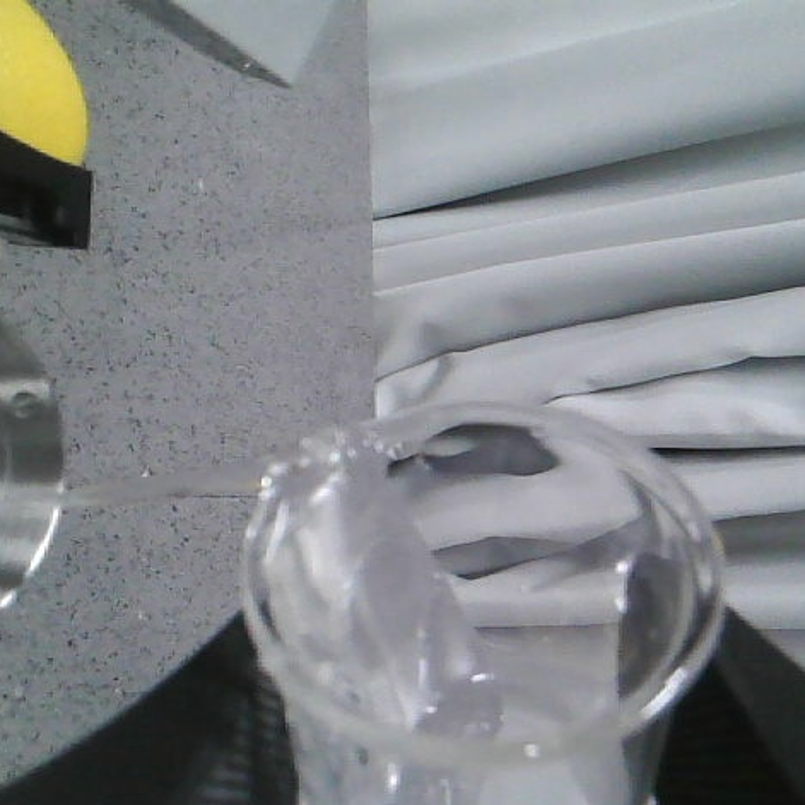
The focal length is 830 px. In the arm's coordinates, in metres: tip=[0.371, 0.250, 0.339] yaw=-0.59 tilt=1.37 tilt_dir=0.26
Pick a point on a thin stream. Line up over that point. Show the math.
Thin stream: pixel (171, 489)
Spot straight below the gripper: (491, 619)
Offset right in the picture ≈ 0.183 m (measured parallel to the ground, though from here the point appears left of the landing spot)
Offset up in the picture ≈ 0.112 m
Picture right, in the arm's axes = (cos(yaw), sin(yaw)) = (cos(-0.59), sin(-0.59)) = (0.831, -0.556)
Picture up, in the arm's axes = (-sin(yaw), cos(yaw)) = (0.556, 0.831)
Move = offset right × picture right + offset up × picture up = 0.183 × (0.831, -0.556) + 0.112 × (0.556, 0.831) = (0.214, -0.009) m
Goal = tip + move = (0.371, 0.250) + (0.214, -0.009) = (0.585, 0.241) m
Distance to move = √(0.214² + (-0.009)²) = 0.214 m
Lined up to begin with (within 0.02 m)? 0.214 ≥ 0.02, so no
